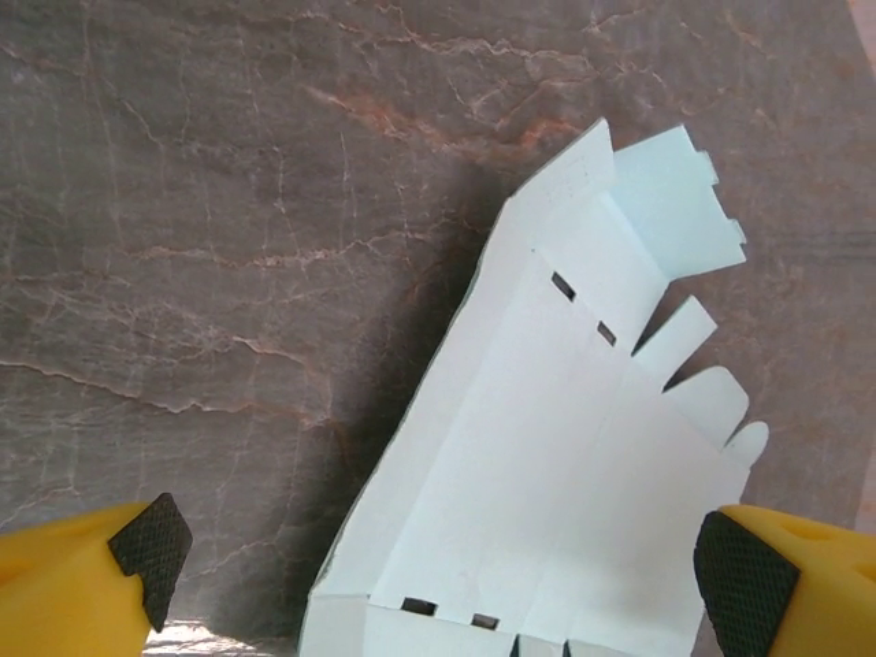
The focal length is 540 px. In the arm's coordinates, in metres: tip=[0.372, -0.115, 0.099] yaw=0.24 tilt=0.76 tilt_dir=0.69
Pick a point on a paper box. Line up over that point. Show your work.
Paper box: pixel (575, 452)
Where the gripper would land: (247, 413)
Offset right in the picture ≈ 0.151 m
Offset up in the picture ≈ -0.048 m
Picture right, in the arm's axes = (cos(yaw), sin(yaw)) = (cos(0.24), sin(0.24)) = (0.971, 0.238)
Picture up, in the arm's axes = (-sin(yaw), cos(yaw)) = (-0.238, 0.971)
Move = offset right × picture right + offset up × picture up = 0.151 × (0.971, 0.238) + (-0.048) × (-0.238, 0.971) = (0.158, -0.011) m
New position = tip + move = (0.372, -0.115) + (0.158, -0.011) = (0.530, -0.126) m
Distance to move = √(0.158² + (-0.011)²) = 0.158 m
Lined up to begin with (within 0.02 m)? 0.158 ≥ 0.02, so no
